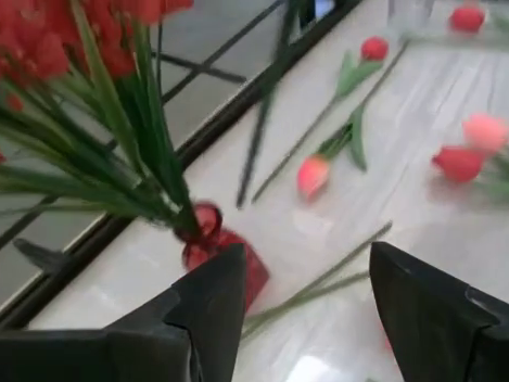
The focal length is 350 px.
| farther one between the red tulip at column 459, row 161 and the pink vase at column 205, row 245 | The red tulip. |
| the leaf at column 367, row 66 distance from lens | 50 centimetres. |
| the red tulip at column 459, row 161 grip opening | 4 centimetres. |
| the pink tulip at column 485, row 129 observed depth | 37 centimetres. |
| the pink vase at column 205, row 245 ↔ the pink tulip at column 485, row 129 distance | 31 centimetres. |
